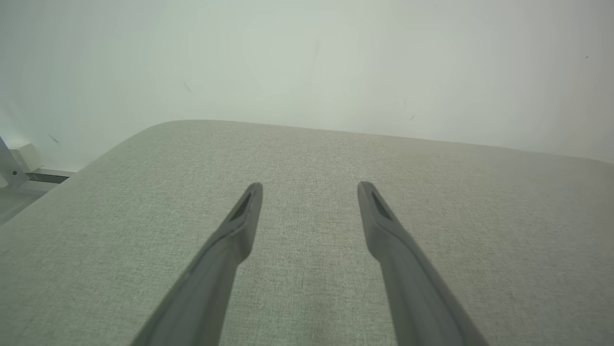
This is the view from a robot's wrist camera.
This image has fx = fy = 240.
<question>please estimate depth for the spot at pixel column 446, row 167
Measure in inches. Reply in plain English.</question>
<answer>The spot at pixel column 446, row 167 appears at a camera distance of 13.6 in.</answer>
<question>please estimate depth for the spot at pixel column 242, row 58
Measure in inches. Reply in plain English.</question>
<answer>The spot at pixel column 242, row 58 appears at a camera distance of 21.2 in.</answer>
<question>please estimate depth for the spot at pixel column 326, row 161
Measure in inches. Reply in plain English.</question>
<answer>The spot at pixel column 326, row 161 appears at a camera distance of 13.0 in.</answer>
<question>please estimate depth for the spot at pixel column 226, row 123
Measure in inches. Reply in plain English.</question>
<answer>The spot at pixel column 226, row 123 appears at a camera distance of 18.1 in.</answer>
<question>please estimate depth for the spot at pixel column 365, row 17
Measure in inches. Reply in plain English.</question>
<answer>The spot at pixel column 365, row 17 appears at a camera distance of 19.3 in.</answer>
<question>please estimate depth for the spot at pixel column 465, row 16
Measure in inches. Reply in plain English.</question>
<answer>The spot at pixel column 465, row 16 appears at a camera distance of 18.8 in.</answer>
